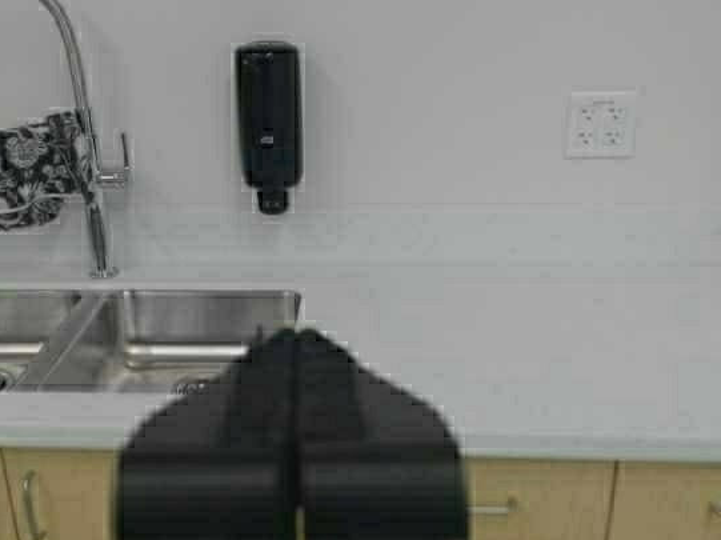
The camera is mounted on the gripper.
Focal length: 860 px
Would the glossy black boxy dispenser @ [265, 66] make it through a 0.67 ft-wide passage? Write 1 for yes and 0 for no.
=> 1
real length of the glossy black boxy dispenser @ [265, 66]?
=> roughly 0.9 ft
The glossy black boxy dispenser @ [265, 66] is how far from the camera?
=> roughly 4.2 ft
